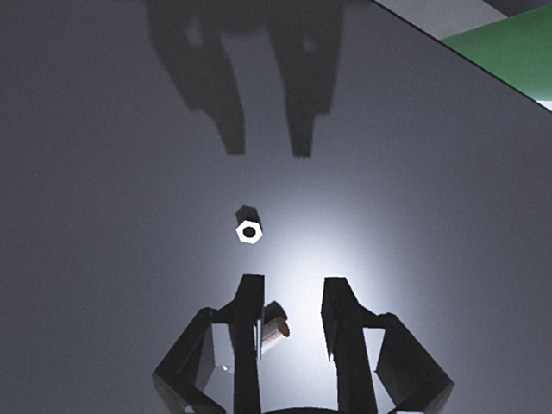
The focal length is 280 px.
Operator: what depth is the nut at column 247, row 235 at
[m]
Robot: 0.201 m
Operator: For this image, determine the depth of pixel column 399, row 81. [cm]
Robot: 16.3 cm
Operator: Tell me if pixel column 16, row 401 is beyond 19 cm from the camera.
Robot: Yep
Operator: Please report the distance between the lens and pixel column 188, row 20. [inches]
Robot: 6.0 in
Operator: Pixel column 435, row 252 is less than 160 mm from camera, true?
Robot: Nope
